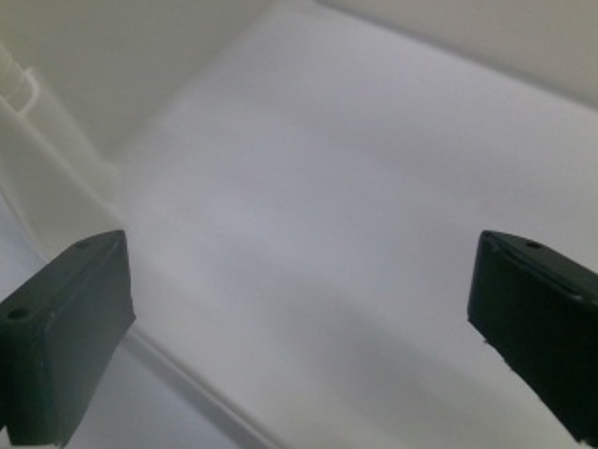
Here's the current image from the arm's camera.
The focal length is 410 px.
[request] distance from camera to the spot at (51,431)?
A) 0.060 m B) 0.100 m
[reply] A)
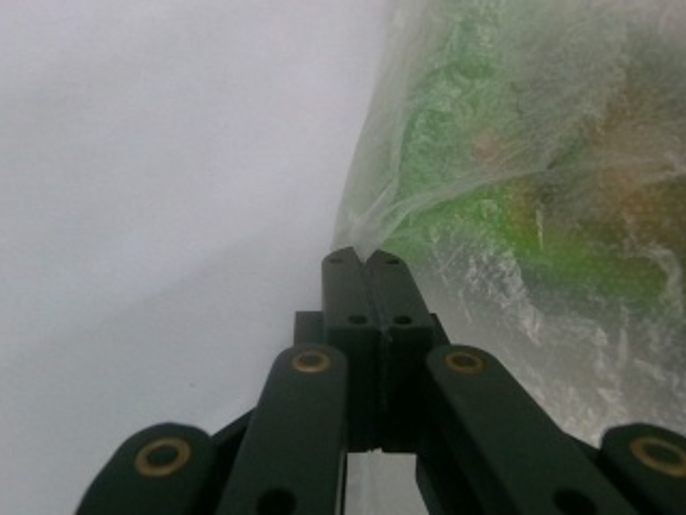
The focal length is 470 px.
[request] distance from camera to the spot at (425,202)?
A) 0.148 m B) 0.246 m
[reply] A)
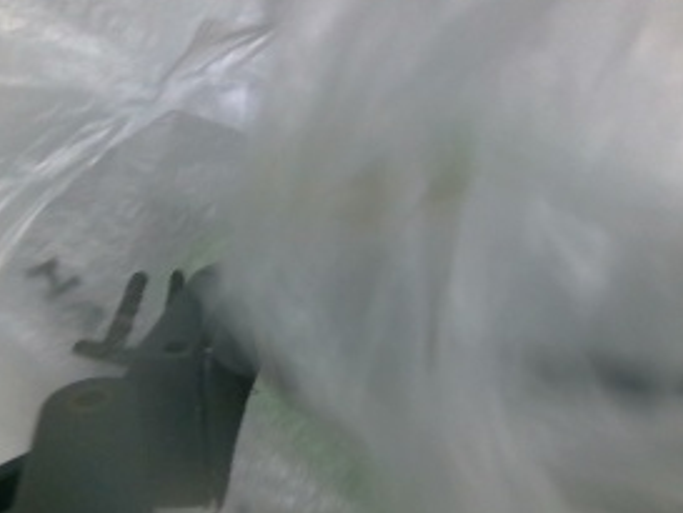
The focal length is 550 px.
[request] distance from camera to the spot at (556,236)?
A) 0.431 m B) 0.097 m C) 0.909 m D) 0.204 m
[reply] D)
